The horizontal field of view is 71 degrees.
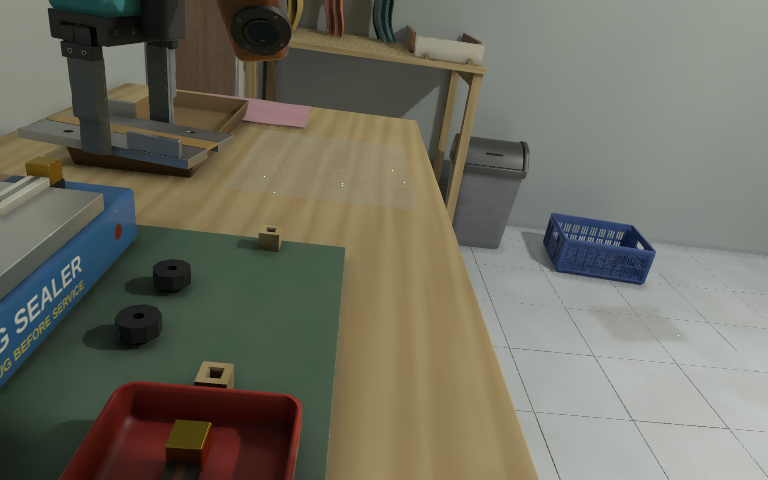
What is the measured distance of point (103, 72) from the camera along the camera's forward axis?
1.326 feet

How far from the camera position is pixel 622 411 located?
160.3 centimetres

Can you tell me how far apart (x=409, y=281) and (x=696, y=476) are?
136.8 cm

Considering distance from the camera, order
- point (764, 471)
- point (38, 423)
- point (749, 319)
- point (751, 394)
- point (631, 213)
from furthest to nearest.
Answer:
point (631, 213), point (749, 319), point (751, 394), point (764, 471), point (38, 423)

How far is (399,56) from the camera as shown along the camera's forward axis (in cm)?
191.5

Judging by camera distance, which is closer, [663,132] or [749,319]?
[749,319]

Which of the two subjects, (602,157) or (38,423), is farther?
(602,157)

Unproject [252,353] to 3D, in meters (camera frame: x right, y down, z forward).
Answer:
(-0.082, 0.070, 0.333)

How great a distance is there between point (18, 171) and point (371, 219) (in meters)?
0.37

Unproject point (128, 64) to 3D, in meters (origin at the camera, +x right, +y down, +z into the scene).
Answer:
(-0.475, -0.326, 0.999)

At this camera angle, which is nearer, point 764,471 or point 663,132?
point 764,471

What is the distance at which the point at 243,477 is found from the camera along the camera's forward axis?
248 mm

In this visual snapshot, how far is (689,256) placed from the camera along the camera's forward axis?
9.064 feet

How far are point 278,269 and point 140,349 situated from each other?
131 millimetres

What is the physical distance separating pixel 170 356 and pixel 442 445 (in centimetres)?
16.8

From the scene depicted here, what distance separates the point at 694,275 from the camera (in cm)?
255.8

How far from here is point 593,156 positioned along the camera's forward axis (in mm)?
2651

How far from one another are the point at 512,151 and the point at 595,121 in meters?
0.54

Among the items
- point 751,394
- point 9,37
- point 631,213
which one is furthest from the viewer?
point 631,213

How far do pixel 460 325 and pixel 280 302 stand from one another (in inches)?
5.43

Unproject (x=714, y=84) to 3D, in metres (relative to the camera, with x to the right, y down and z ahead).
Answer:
(1.546, -0.727, 2.514)

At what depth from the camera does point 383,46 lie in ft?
6.98

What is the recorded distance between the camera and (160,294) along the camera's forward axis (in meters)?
0.38
